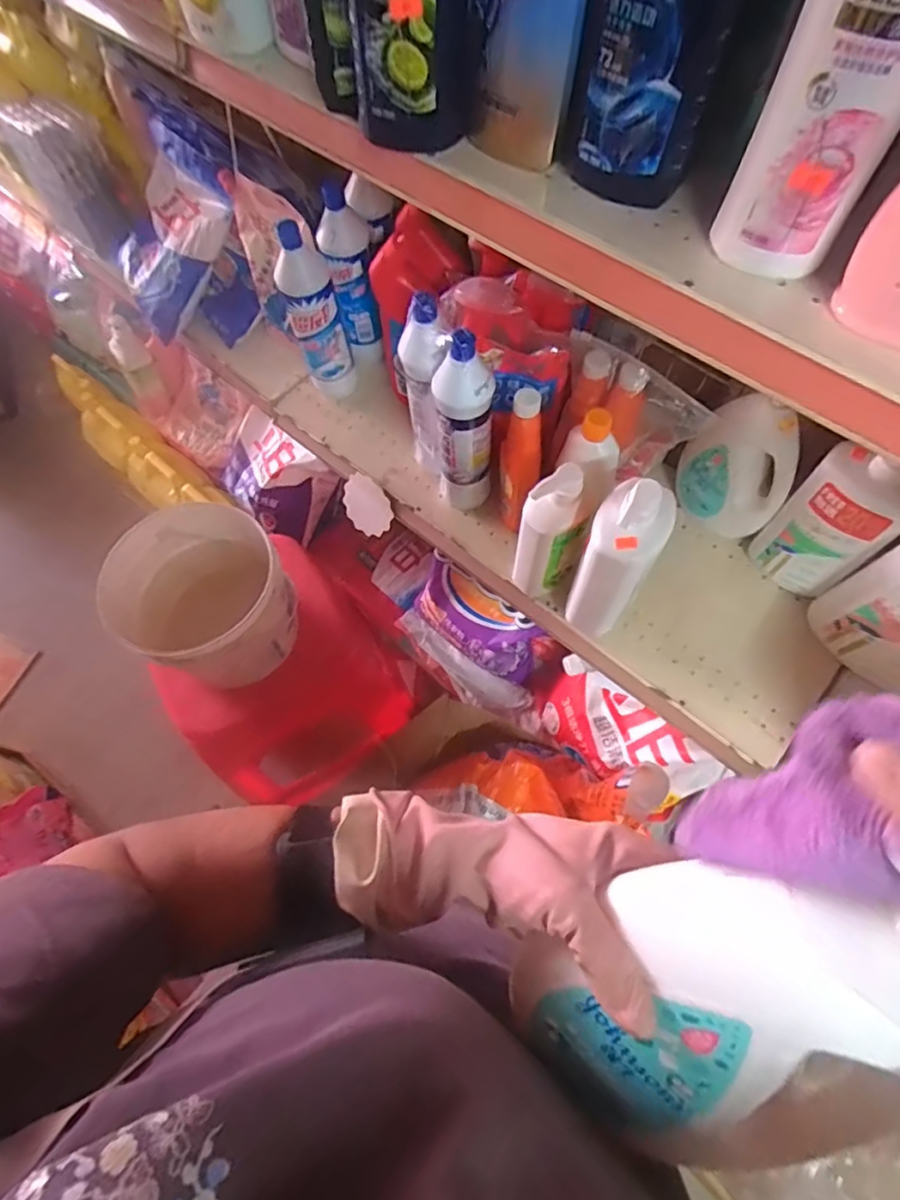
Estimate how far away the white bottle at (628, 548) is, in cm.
64.5
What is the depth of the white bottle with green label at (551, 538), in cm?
68.9
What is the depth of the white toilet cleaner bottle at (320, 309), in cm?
79.7
